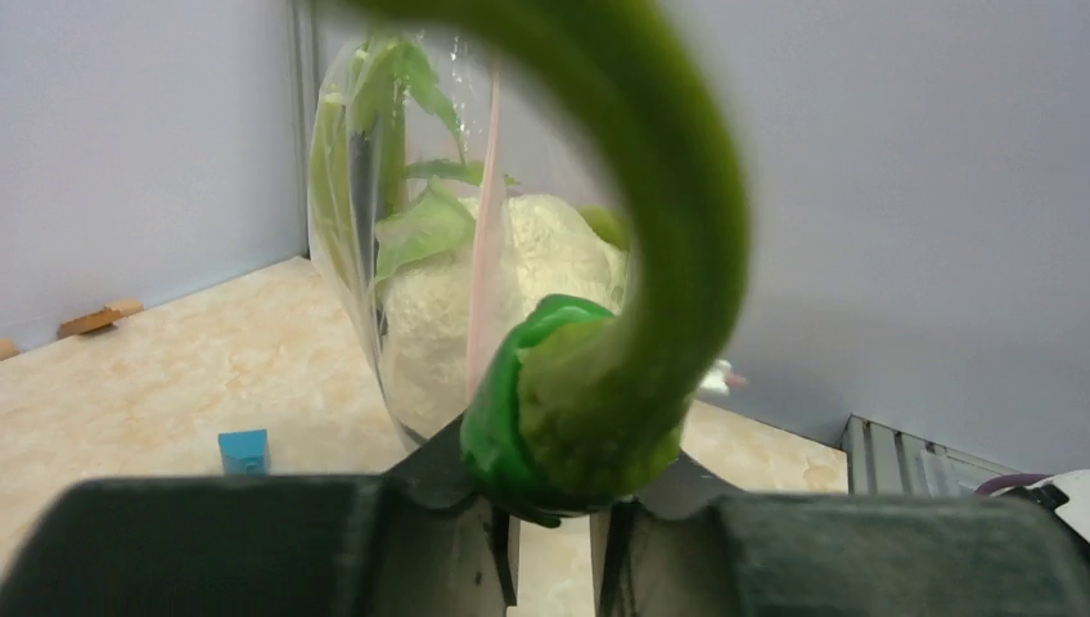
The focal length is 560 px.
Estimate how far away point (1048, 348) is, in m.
0.494
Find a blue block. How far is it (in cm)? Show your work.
Pixel: (243, 446)
Edge pixels: (221, 455), (267, 451)
Apparent size = sqrt((267 - 221)^2 + (455 - 451)^2) = 46 px
Actual size ≈ 3.0 cm
Distance from the camera = focal length * actual size / apparent size = 560 * 3.0 / 46 = 36.5 cm
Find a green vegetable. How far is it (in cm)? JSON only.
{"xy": [591, 414], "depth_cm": 6.8}
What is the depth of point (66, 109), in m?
0.502
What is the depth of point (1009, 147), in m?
0.455
